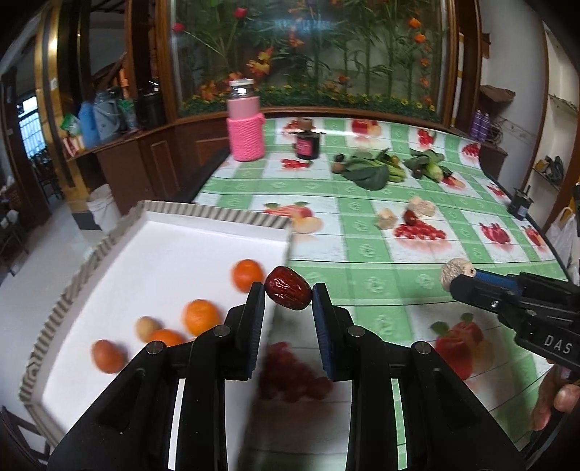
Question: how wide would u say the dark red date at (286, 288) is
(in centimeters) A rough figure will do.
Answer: 3 centimeters

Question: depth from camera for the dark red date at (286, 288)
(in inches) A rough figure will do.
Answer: 5 inches

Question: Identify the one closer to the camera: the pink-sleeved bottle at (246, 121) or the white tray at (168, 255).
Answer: the white tray

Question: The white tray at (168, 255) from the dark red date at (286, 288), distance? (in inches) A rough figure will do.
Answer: 8 inches

